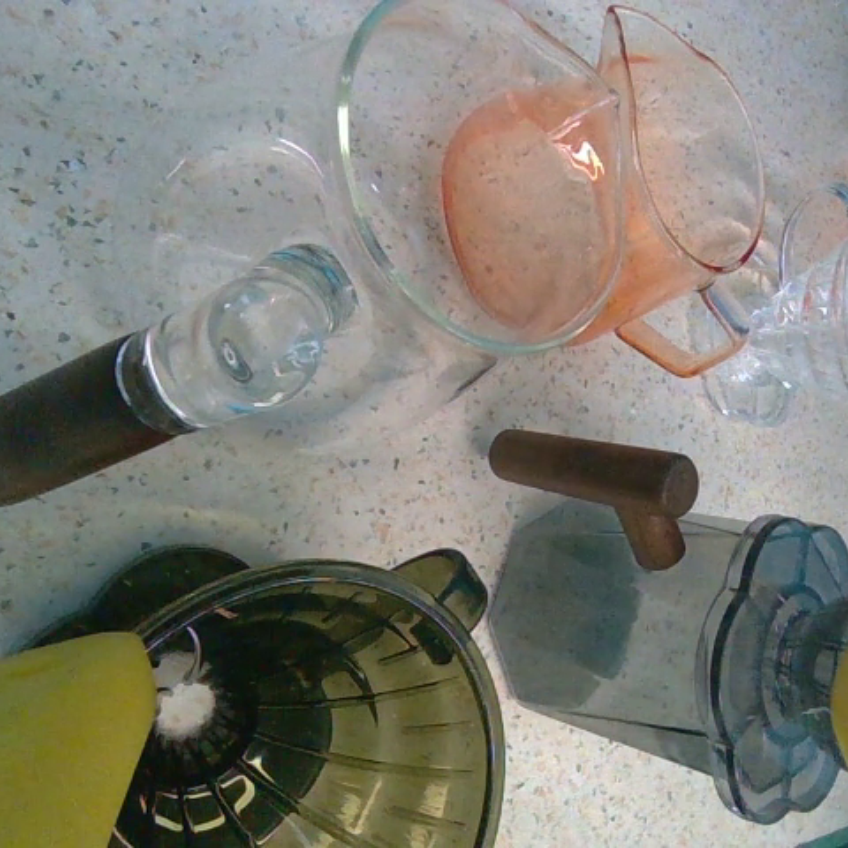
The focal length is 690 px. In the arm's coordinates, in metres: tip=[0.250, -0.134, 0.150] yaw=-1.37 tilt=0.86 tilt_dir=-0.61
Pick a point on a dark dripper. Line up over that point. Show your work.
Dark dripper: at (324, 726)
Going straight down, the gripper lands at: (279, 601)
Gap right in the picture: about 0.028 m
Gap up in the picture: about -0.042 m
Picture right, in the arm's axes = (cos(yaw), sin(yaw)) = (cos(-1.37), sin(-1.37)) = (0.199, -0.980)
Picture up, in the arm's axes = (-sin(yaw), cos(yaw)) = (0.980, 0.199)
Move = gap right * picture right + gap up * picture up = 0.028 * (0.199, -0.980) + (-0.042) * (0.980, 0.199) = (-0.036, -0.036) m
Goal = tip + move = (0.250, -0.134) + (-0.036, -0.036) = (0.214, -0.170) m
Length of the move = sqrt((-0.036)^2 + (-0.036)^2) = 0.051 m
Lined up already (within 0.02 m)? 0.051 >= 0.02, so no
